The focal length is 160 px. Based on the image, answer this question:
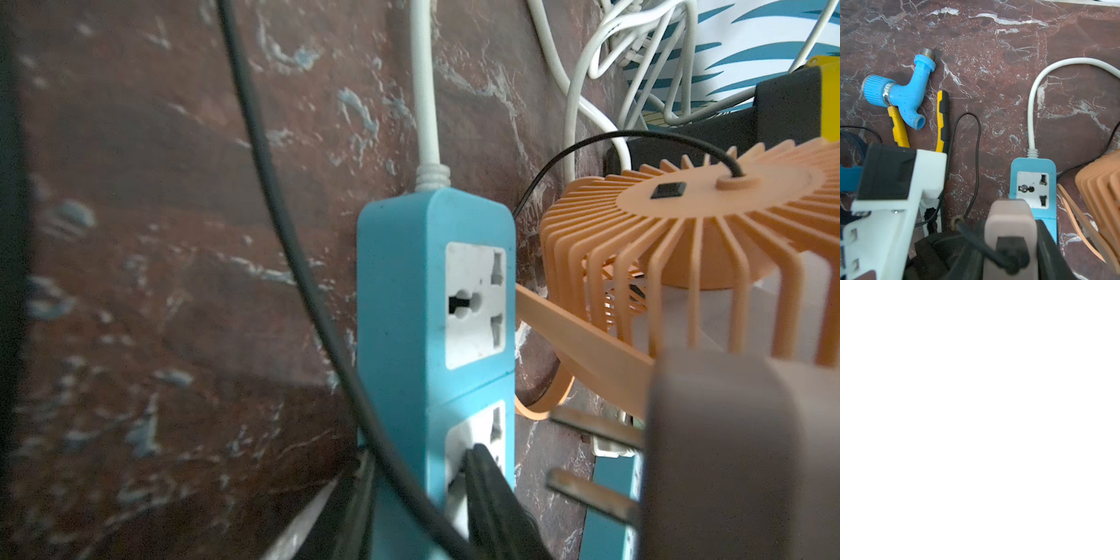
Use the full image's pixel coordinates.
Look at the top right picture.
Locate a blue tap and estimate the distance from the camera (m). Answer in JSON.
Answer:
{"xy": [903, 94], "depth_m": 0.231}

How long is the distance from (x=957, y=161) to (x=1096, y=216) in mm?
167

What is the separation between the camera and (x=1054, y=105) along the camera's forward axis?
201 millimetres

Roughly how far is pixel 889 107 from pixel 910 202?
0.18 metres

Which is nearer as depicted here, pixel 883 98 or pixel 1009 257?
pixel 1009 257

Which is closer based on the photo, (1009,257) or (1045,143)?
(1009,257)

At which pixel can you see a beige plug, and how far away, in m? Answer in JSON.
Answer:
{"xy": [1010, 225], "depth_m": 0.074}

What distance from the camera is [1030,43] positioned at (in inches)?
9.06

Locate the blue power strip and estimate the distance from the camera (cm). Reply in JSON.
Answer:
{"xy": [1032, 184], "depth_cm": 15.8}

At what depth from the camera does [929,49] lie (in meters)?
0.27

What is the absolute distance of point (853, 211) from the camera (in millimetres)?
97

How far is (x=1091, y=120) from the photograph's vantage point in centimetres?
18.4

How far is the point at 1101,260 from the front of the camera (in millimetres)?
150

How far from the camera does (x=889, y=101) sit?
23.5cm

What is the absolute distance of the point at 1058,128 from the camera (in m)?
0.19

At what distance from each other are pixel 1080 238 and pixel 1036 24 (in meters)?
0.29

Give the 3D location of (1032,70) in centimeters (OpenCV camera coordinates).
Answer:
(7.8, -9.5, 22.0)

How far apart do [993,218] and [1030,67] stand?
0.691ft

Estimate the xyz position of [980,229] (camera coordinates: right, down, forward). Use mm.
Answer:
(1, 44, 85)

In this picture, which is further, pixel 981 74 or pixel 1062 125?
pixel 981 74
